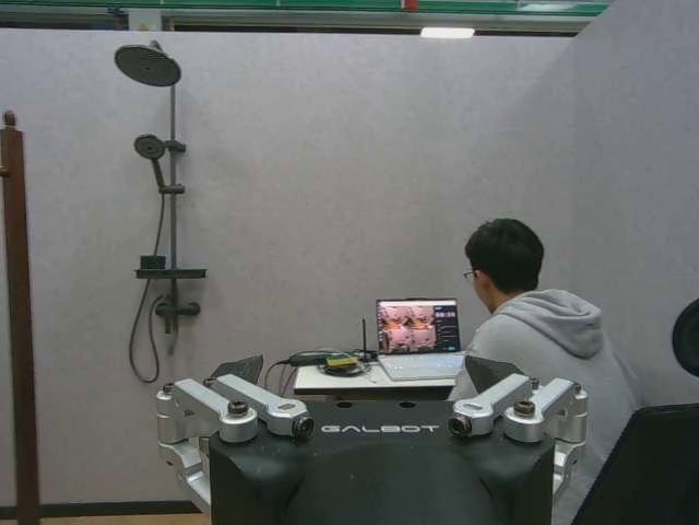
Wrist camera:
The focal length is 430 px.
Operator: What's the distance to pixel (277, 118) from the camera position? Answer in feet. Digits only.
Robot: 6.4
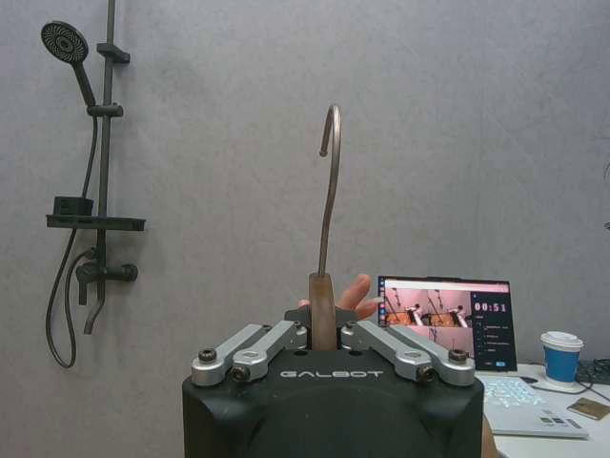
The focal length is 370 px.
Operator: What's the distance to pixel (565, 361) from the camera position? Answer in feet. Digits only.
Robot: 3.0
